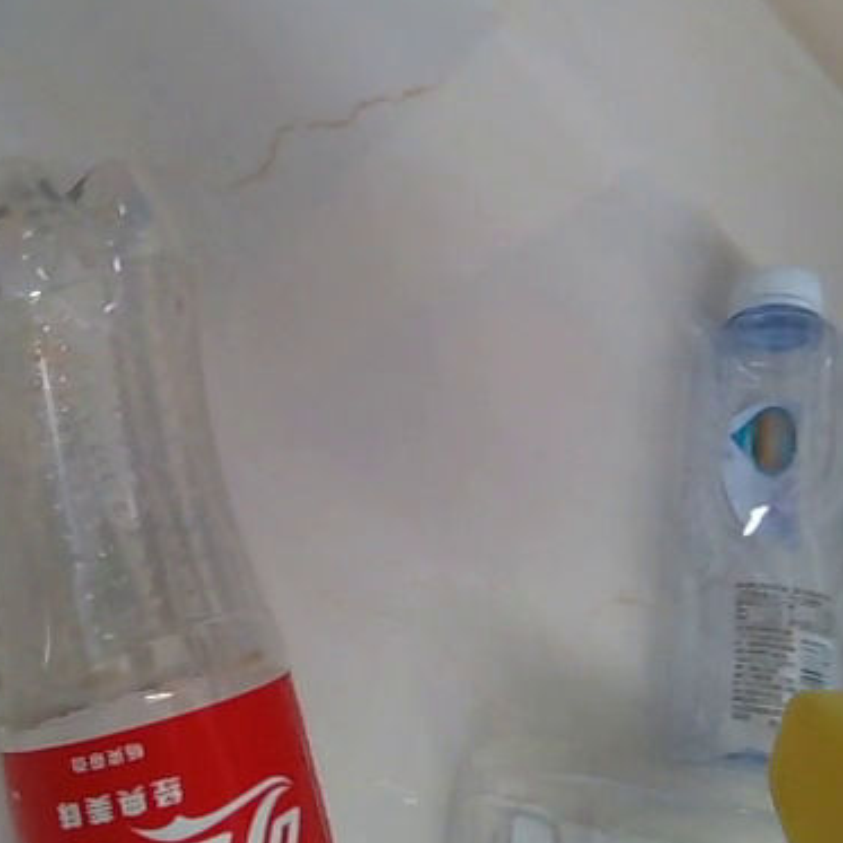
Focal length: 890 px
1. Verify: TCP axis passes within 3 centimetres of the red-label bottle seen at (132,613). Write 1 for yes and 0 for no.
0
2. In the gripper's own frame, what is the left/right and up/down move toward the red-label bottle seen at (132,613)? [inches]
It's 1.4 inches to the left and 1.4 inches down.
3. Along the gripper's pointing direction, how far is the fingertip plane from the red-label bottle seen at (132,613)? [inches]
Looks like 2.6 inches.
